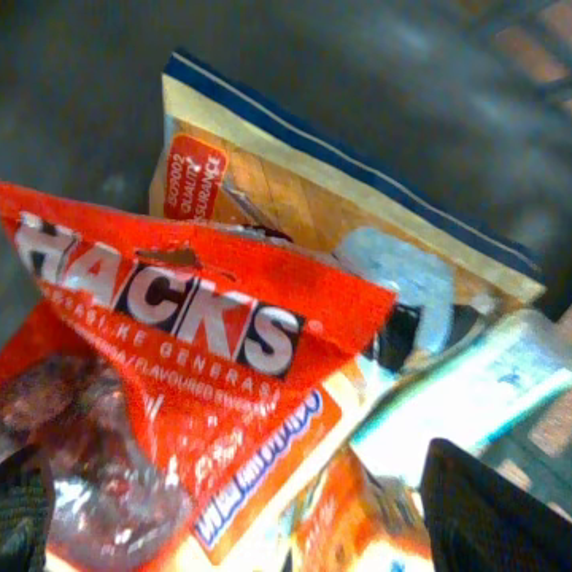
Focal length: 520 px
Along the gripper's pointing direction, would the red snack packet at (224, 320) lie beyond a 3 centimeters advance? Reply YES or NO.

YES.

